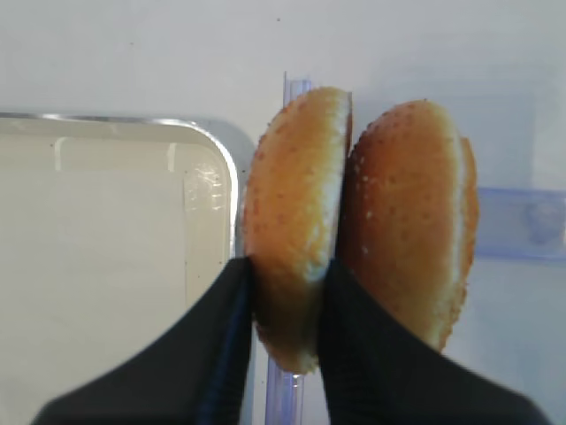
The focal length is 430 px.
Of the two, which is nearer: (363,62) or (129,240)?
(363,62)

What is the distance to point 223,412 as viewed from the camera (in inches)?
2.86

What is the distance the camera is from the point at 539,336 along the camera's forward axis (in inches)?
8.22

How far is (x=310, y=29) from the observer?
8.02 inches

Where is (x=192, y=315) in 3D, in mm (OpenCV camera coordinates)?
(-19, 24, 87)

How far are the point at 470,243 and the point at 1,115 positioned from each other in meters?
0.214

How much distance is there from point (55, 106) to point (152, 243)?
0.084 meters

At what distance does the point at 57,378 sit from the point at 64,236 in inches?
3.11

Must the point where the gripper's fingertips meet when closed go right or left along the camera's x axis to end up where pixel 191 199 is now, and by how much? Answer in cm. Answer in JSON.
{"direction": "left", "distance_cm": 4.7}

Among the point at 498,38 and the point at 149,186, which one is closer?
the point at 498,38

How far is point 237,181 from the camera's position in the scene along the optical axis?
0.683 ft

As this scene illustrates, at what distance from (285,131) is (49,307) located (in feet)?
0.625

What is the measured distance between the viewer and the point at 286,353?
0.112m

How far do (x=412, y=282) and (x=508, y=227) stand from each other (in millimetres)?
111

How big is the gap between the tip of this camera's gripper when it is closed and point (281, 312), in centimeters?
1.7

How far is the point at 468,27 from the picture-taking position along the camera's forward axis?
0.644 ft

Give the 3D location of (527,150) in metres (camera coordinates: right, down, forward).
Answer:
(0.111, -0.022, 0.199)

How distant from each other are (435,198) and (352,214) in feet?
0.086

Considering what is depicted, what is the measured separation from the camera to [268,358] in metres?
0.225

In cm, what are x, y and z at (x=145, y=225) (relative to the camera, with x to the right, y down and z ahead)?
(-7.2, 1.4, 22.3)

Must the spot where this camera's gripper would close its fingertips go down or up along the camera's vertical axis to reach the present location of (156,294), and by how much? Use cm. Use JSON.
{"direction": "down", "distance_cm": 2.5}

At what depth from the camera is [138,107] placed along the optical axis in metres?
0.215

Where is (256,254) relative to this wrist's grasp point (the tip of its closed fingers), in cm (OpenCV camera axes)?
(-0.7, -1.1, -1.4)

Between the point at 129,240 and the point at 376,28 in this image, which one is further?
the point at 129,240

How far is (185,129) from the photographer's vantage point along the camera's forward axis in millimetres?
201
